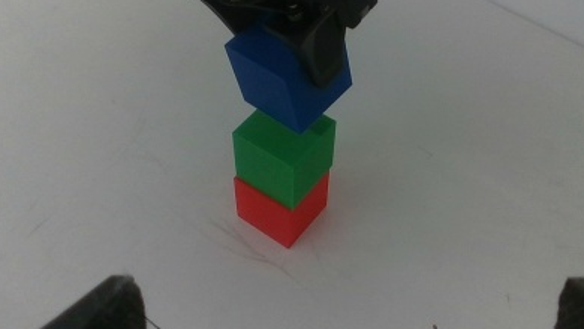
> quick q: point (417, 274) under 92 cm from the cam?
yes
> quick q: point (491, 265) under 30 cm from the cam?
no
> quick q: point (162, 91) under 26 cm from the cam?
no
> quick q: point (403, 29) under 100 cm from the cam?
yes
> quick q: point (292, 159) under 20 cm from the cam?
no
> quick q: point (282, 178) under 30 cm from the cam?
no
